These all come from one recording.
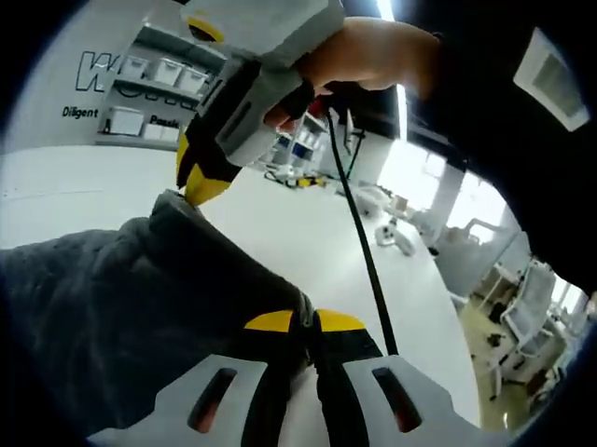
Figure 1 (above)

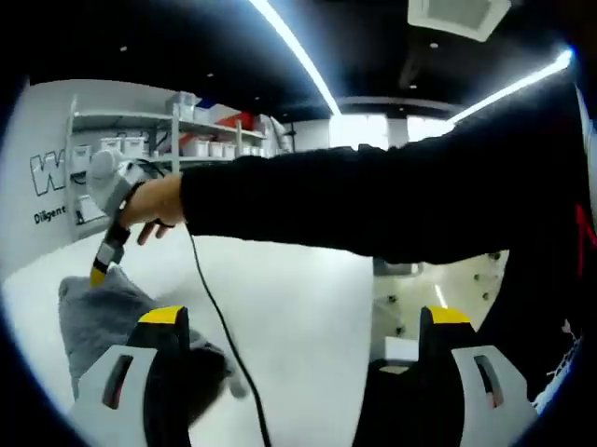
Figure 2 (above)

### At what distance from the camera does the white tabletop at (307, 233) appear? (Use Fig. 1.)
37.8 cm

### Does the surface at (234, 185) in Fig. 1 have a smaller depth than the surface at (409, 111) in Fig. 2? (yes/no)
yes

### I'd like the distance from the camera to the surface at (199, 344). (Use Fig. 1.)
9.4 cm

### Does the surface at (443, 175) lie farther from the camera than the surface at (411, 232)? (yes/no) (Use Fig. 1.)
yes

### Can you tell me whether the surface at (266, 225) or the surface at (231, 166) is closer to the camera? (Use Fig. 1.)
the surface at (231, 166)

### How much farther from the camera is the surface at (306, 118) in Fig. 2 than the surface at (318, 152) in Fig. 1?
84.5 cm

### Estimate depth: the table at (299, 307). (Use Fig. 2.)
24.8 cm

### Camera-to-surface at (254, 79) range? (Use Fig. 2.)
286.0 cm

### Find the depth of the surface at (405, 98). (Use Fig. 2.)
377.2 cm

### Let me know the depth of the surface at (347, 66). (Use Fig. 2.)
262.8 cm

